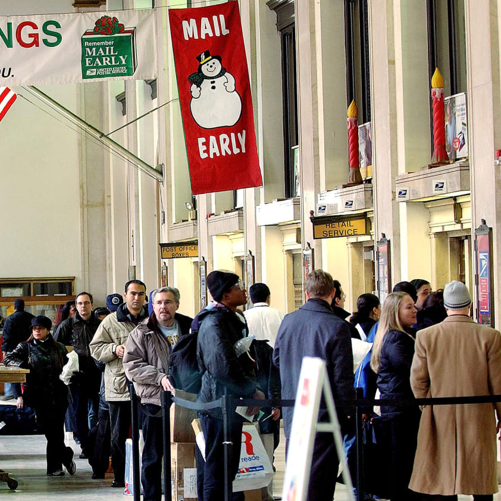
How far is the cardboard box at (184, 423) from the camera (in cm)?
1413.3
